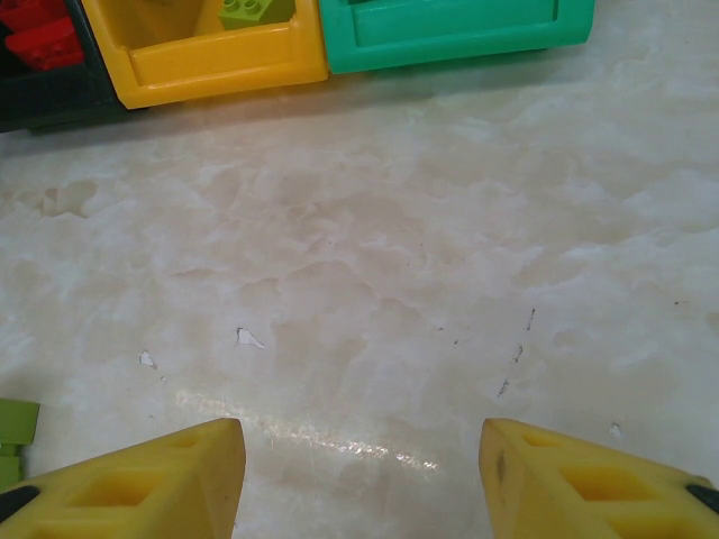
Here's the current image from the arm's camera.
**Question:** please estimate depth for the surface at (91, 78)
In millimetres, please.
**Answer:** Estimated at 243 mm.

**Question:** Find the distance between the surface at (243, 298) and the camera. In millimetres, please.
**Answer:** About 212 mm from the camera.

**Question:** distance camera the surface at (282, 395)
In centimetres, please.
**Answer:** The camera is 18.9 cm from the surface at (282, 395).

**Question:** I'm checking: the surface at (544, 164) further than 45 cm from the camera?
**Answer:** nope

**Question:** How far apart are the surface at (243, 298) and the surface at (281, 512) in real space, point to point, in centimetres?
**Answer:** Best guess: 9.5 cm.

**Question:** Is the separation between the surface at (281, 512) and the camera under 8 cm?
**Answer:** nope

